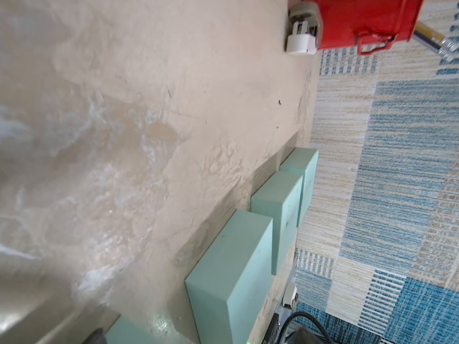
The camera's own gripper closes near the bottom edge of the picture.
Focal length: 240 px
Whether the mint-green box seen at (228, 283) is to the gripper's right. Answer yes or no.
Yes.

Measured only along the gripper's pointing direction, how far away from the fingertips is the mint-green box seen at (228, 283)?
Close to 61mm.

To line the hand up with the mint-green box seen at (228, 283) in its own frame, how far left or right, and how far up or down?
You'd move 18mm to the right and 33mm down.

